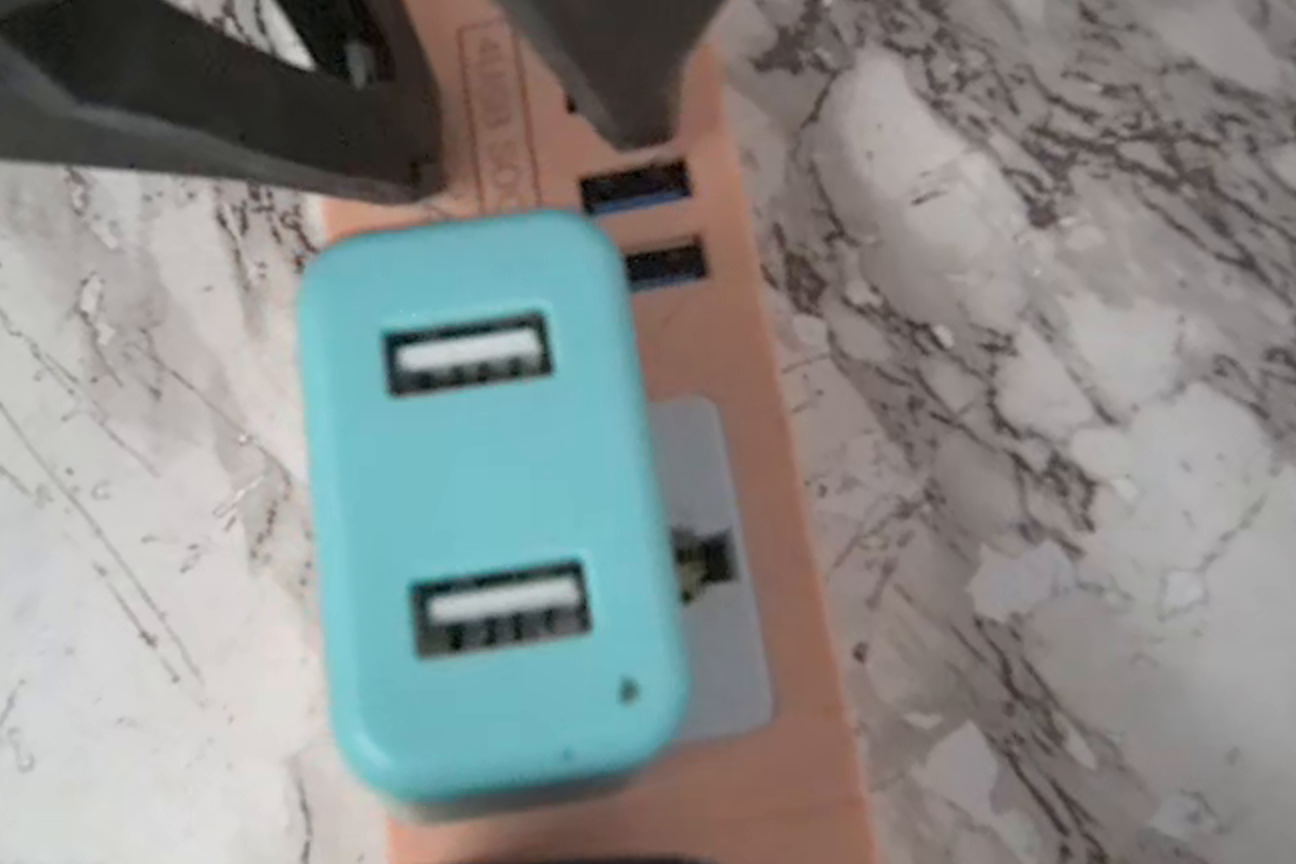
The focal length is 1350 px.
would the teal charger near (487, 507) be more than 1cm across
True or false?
True.
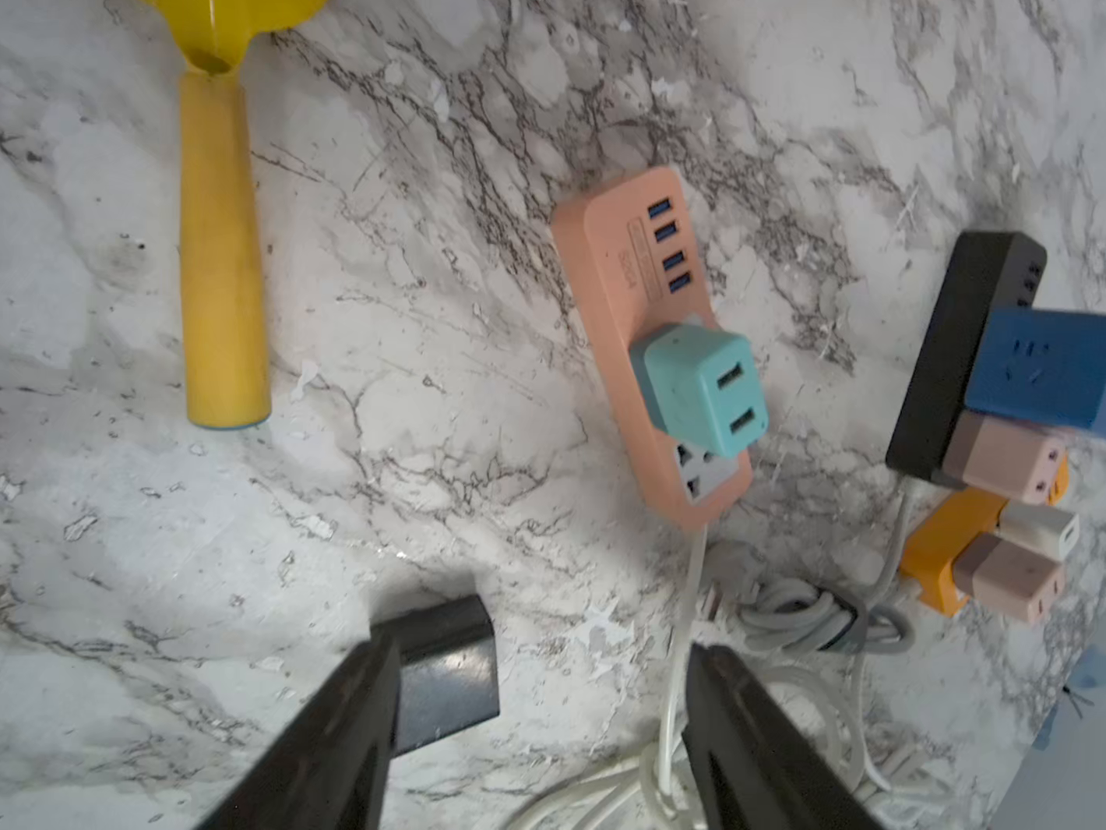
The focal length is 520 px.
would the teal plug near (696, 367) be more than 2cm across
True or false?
True.
